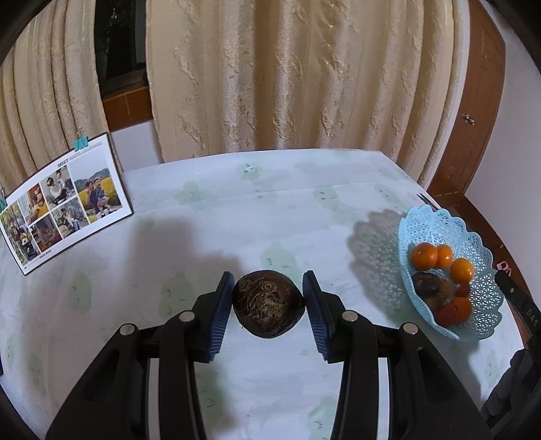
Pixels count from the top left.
Is it pixel (383, 79) or pixel (251, 357) that's closer to the camera?
1) pixel (383, 79)
2) pixel (251, 357)
2
Identify whichever of pixel (227, 244) and pixel (420, 105) lies farther from the camera.
1) pixel (420, 105)
2) pixel (227, 244)
1
Compute the depth of pixel (341, 271) in camera coordinates.
1) 16.5 centimetres
2) 25.1 centimetres
2
Judging from the image, how far is pixel (420, 105) from pixel (304, 342)?
1) 99.3 centimetres
2) 34.6 centimetres
3) 58.7 centimetres
4) 20.5 centimetres
1
Which one is closer to the lens, pixel (304, 342) or pixel (100, 273), in this image?
1) pixel (304, 342)
2) pixel (100, 273)
1
Not the pixel distance, the real one: how far is pixel (251, 357) from pixel (383, 79)?
1) 84.6 centimetres
2) 161.0 centimetres
3) 306.5 centimetres
4) 44.4 centimetres
1
